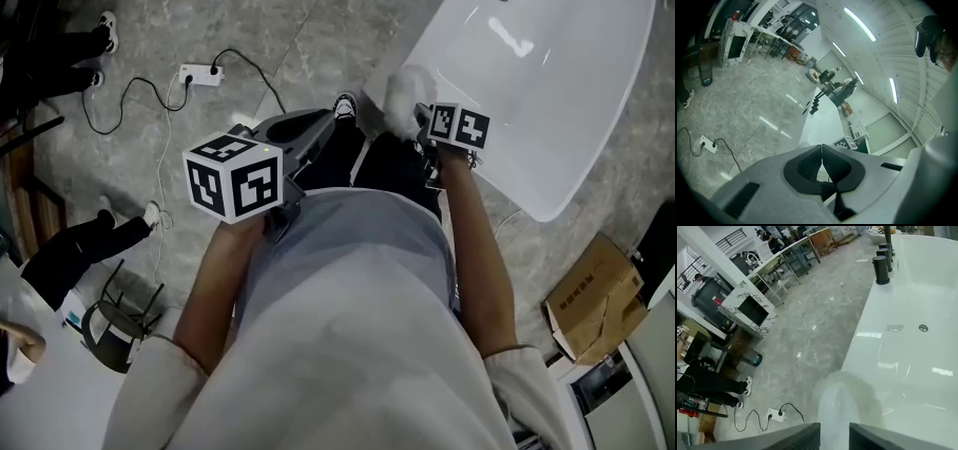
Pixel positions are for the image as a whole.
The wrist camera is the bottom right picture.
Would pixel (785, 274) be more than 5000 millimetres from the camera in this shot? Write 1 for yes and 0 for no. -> 0
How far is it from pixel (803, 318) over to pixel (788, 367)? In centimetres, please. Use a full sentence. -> As the crow flies, pixel (803, 318) to pixel (788, 367) is 72 centimetres.
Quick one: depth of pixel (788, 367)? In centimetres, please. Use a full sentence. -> In this image, the depth of pixel (788, 367) is roughly 114 centimetres.
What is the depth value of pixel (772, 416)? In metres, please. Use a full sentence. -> The depth of pixel (772, 416) is 0.85 metres.
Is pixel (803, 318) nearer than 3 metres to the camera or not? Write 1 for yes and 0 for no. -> 1
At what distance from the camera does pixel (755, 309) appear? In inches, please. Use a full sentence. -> The distance between the lens and pixel (755, 309) is 67 inches.
